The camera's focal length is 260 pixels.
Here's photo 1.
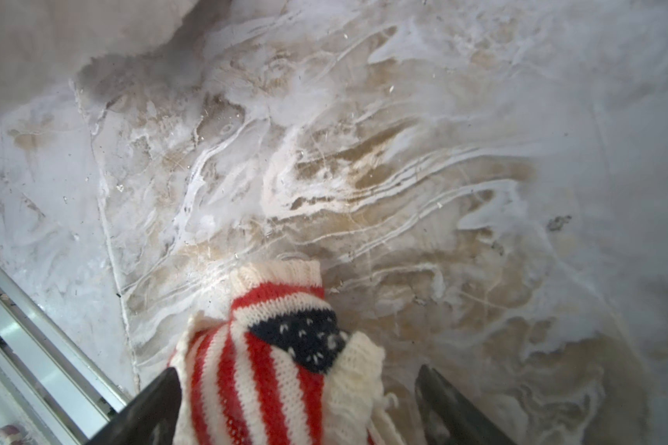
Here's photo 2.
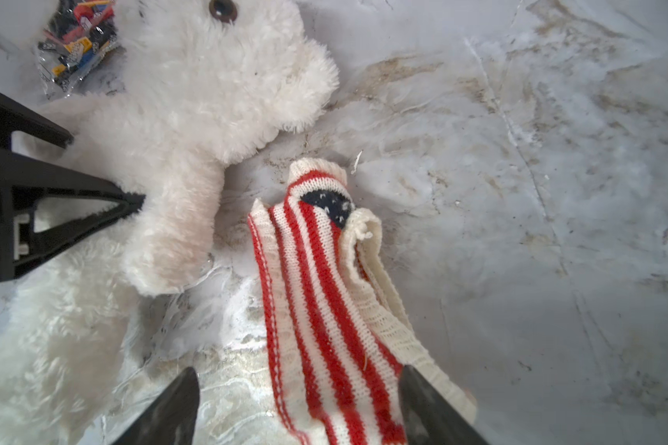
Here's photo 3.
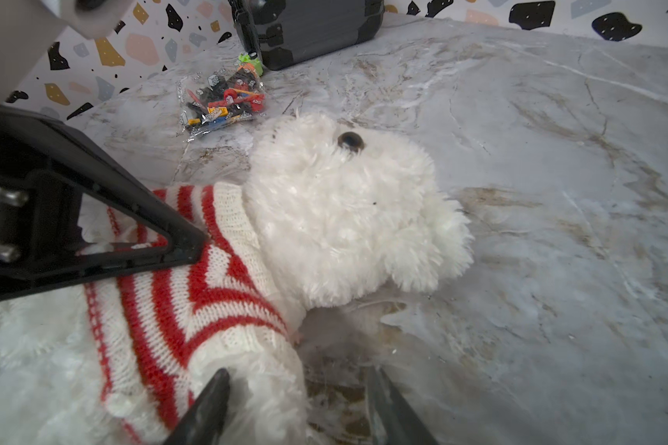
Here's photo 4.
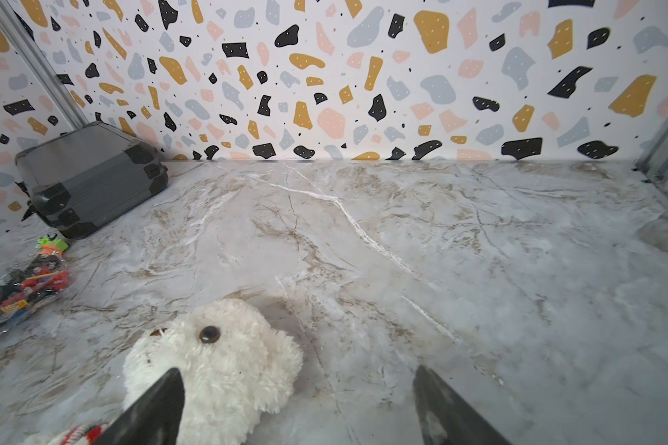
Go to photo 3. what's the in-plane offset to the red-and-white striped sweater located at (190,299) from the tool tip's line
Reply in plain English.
The in-plane displacement between the gripper axis and the red-and-white striped sweater located at (190,299) amounts to 4.8 cm to the left and 0.6 cm up.

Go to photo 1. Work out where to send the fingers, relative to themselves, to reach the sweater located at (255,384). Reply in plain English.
The end effector reaches the sweater located at (255,384) with its fingertips after moving 1.5 cm to the left, 0.3 cm down and 0.1 cm forward.

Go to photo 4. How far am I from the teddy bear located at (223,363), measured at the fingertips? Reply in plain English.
The separation between the fingertips and the teddy bear located at (223,363) measures 12.5 cm.

